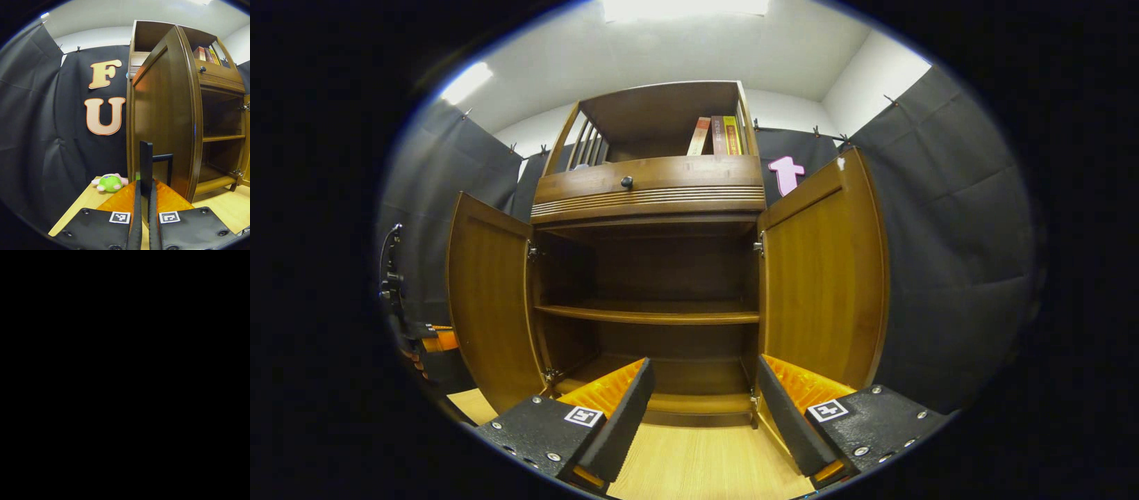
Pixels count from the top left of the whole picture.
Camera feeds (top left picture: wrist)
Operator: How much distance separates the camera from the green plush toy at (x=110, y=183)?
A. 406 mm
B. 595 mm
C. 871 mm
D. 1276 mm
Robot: B
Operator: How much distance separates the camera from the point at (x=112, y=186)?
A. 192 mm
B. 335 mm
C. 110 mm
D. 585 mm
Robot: D
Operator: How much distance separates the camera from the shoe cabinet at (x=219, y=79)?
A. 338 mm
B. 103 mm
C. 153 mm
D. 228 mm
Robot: A
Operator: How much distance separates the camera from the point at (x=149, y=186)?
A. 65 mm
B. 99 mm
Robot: B
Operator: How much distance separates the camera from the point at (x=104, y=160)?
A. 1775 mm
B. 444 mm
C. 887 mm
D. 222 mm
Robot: C
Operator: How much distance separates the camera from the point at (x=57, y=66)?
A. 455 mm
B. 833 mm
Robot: B
